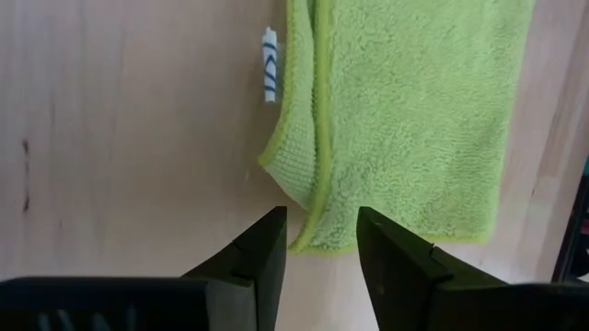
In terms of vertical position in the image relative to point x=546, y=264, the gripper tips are further up.
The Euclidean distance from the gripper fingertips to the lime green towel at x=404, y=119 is 6 cm.
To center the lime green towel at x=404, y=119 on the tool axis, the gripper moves 4 cm to the right and 3 cm up.
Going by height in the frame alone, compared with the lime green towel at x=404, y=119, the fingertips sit lower.
